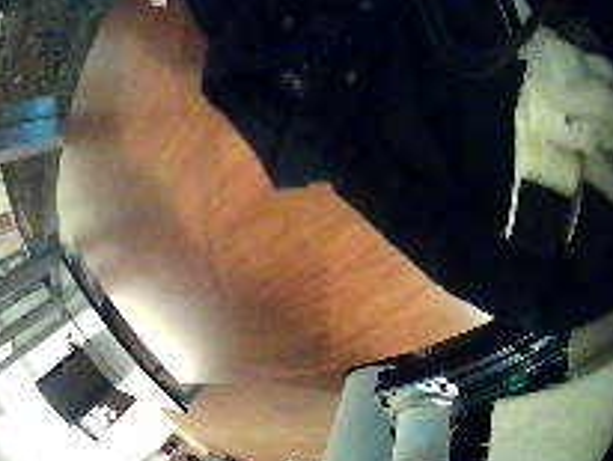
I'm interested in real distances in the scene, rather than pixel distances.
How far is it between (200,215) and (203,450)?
7629mm

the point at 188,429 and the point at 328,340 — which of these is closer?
the point at 328,340

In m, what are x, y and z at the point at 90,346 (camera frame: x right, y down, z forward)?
(-1.362, 0.744, 0.883)

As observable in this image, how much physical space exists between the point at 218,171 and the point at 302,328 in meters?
0.20

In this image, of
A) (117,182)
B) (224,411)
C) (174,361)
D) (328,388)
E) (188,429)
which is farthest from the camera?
(188,429)

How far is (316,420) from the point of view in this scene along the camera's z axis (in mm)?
1650

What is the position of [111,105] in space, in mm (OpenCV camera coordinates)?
(-262, -189, 215)

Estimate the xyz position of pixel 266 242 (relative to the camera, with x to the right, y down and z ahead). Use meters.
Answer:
(-0.041, 0.012, 0.225)

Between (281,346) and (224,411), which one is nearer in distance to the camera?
(281,346)

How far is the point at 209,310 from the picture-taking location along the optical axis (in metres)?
0.29

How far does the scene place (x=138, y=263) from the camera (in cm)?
31.0

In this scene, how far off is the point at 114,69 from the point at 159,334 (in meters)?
0.50

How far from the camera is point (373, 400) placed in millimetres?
886

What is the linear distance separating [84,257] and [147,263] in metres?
0.31

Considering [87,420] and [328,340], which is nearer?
[328,340]

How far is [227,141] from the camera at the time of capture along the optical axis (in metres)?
0.20

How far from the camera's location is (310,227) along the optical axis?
8.16 inches

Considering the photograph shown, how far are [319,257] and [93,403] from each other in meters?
6.29

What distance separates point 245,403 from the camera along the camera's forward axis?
1.90 meters

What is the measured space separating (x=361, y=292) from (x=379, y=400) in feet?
0.86

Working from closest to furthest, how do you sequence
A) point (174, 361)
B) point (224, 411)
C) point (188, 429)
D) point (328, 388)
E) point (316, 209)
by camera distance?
point (316, 209), point (174, 361), point (328, 388), point (224, 411), point (188, 429)

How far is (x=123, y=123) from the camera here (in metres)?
0.22

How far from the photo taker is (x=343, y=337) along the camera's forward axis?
24.0 cm
